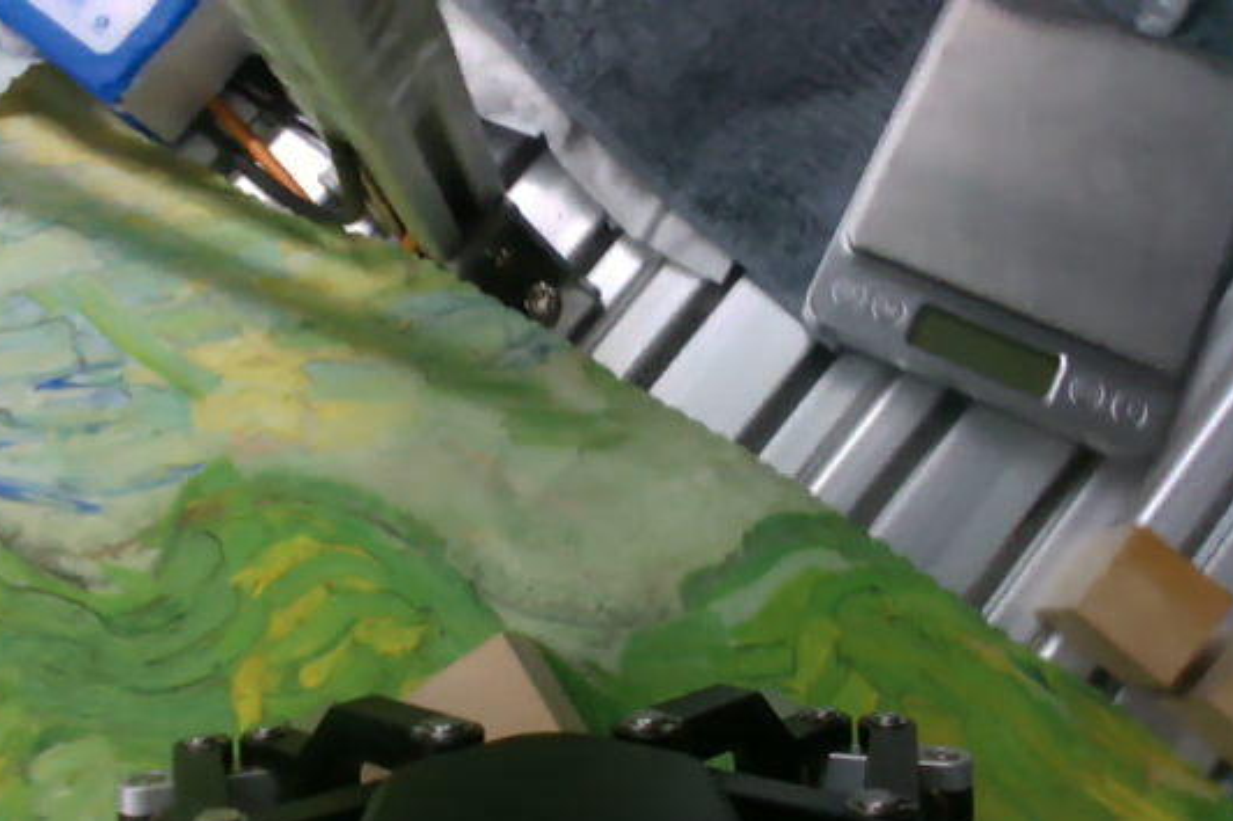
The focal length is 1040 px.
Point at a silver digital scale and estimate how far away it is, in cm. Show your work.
Position in the image: (1025, 270)
Opposite edges: (880, 143), (1225, 281)
Apparent span = sqrt((1225 - 880)**2 + (281 - 143)**2) = 372 px
Real span ~ 10.6 cm
Depth = focal length * real span / apparent span = 1040 * 10.6 / 372 = 29.6 cm
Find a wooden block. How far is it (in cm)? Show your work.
Position in the image: (1139, 606)
Opposite edges: (1094, 660), (1178, 552)
Apparent span = sqrt((1178 - 1094)**2 + (660 - 552)**2) = 137 px
Real span ~ 3.7 cm
Depth = focal length * real span / apparent span = 1040 * 3.7 / 137 = 28.1 cm
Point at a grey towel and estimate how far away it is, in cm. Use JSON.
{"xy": [731, 93], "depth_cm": 33.3}
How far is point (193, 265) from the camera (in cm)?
33.0
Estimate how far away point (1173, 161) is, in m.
0.312
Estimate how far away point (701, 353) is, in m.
0.332
